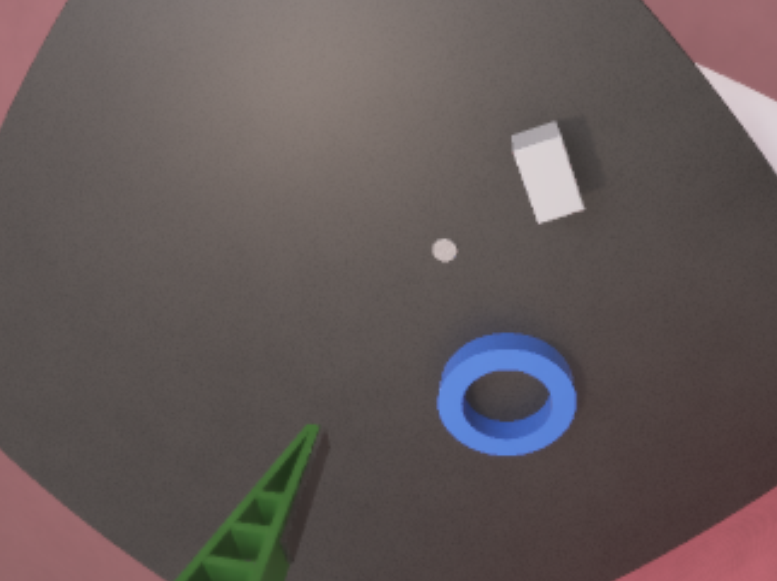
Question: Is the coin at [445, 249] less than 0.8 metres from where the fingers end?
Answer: yep

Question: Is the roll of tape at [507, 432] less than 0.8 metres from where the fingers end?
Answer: yep

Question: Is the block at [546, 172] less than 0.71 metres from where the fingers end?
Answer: yep

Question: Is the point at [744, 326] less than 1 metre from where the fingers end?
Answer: yep

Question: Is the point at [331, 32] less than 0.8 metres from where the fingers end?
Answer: yep

